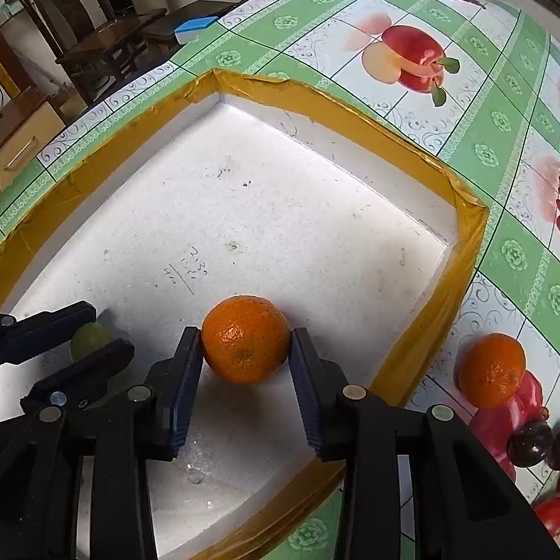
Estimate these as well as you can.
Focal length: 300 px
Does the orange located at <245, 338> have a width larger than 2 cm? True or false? True.
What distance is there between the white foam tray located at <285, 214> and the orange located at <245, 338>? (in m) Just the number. 0.078
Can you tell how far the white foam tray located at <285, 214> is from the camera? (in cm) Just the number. 16.2
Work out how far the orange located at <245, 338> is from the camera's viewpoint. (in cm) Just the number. 10.9
